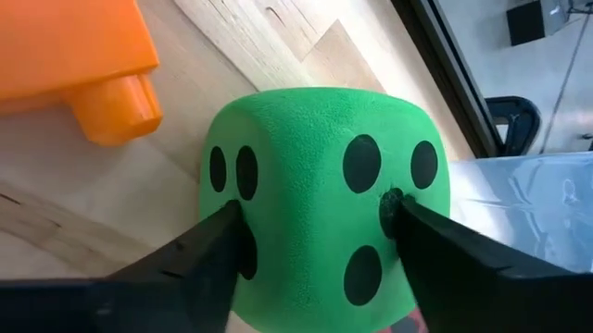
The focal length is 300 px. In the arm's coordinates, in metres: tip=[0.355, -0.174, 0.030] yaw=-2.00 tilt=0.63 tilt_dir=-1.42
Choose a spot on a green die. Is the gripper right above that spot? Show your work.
Green die: at (323, 200)
Spot straight below the gripper: (324, 216)
Gap right in the image: about -0.018 m
Gap up in the image: about 0.010 m
Image right, in the arm's axes = (cos(yaw), sin(yaw)) = (cos(-2.00), sin(-2.00)) = (-0.416, -0.909)
Image up, in the arm's axes = (-sin(yaw), cos(yaw)) = (0.909, -0.416)
Move = gap right * image right + gap up * image up = -0.018 * (-0.416, -0.909) + 0.010 * (0.909, -0.416) = (0.017, 0.012) m
Target = tip + move = (0.355, -0.174) + (0.017, 0.012) = (0.372, -0.162) m
Length of the move = sqrt(0.017^2 + 0.012^2) = 0.021 m
Lined up (within 0.02 m)? 0.021 >= 0.02, so no
